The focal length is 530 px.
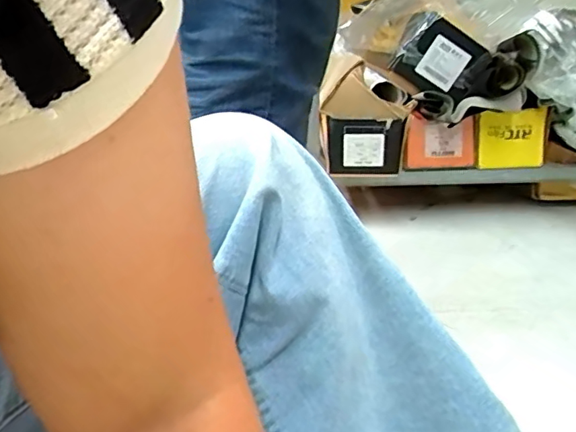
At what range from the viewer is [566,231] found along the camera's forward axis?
129.8 cm

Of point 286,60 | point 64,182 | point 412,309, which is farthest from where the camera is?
point 286,60

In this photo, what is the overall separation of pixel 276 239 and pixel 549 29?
1.167 meters

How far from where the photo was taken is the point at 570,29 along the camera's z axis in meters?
1.190

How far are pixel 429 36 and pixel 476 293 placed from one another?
0.662m

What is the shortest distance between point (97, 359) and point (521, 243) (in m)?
1.264

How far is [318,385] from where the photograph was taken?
12.96 inches

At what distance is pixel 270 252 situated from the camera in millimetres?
332

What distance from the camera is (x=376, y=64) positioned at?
143.3cm

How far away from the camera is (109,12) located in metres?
0.140

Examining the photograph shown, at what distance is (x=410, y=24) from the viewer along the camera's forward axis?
1319 millimetres

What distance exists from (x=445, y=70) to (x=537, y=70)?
0.671 feet

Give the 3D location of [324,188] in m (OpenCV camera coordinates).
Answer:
(0.026, -0.020, 0.385)

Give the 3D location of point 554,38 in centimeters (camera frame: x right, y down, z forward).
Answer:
(60.8, -40.6, 121.0)

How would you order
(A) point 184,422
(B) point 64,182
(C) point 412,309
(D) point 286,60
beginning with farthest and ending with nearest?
(D) point 286,60 → (C) point 412,309 → (A) point 184,422 → (B) point 64,182

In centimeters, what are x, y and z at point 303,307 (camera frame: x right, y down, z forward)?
(1.0, 5.8, 33.4)

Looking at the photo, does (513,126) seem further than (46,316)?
Yes

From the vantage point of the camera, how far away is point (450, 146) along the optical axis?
132.2 centimetres

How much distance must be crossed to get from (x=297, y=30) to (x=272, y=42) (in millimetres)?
40

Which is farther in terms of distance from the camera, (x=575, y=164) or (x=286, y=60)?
(x=575, y=164)

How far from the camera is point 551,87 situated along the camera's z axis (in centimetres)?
119.8

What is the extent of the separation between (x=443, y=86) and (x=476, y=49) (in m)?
0.114

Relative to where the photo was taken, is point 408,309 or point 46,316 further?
point 408,309
